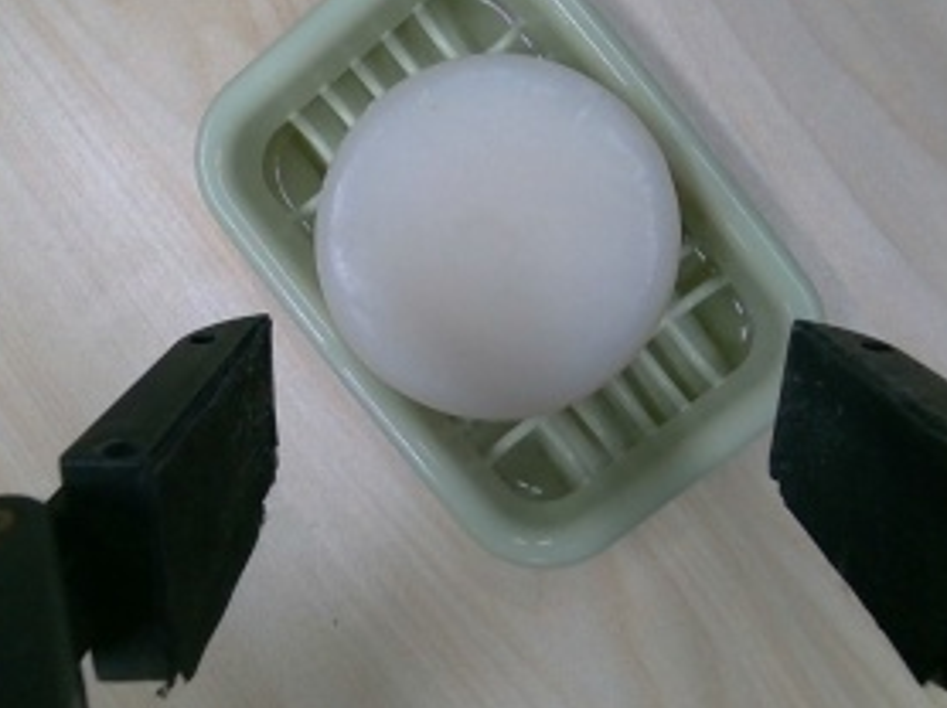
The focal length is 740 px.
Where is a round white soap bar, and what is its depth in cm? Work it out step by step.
Position in the image: (499, 233)
Endpoints: (415, 400), (578, 75)
Apparent size = sqrt((578 - 415)^2 + (400 - 75)^2) = 364 px
True size: about 6.2 cm
Distance from the camera = focal length * true size / apparent size = 740 * 6.2 / 364 = 12.6 cm
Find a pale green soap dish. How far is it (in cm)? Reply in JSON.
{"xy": [246, 154], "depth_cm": 14.8}
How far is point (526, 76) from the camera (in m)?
0.121
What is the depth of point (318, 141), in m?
0.159
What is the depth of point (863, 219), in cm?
16.8
